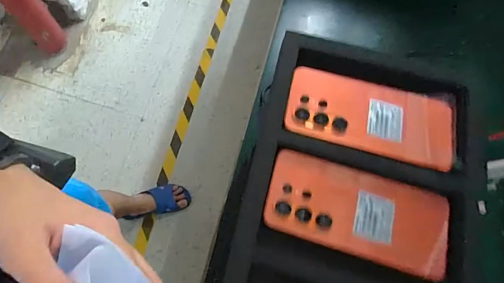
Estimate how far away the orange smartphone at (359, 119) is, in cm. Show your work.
Edge pixels: (287, 99), (455, 137)
Real size across the view ≈ 18.5 cm
Apparent size = sqrt((455 - 287)^2 + (137 - 99)^2) = 172 px
Focal length ≈ 340 px
Depth = focal length * real size / apparent size = 340 * 18.5 / 172 = 36.6 cm
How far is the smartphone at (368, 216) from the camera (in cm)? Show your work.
Edge pixels: (268, 188), (447, 241)
Real size across the view ≈ 18.5 cm
Apparent size = sqrt((447 - 268)^2 + (241 - 188)^2) = 187 px
Depth = focal length * real size / apparent size = 340 * 18.5 / 187 = 33.6 cm
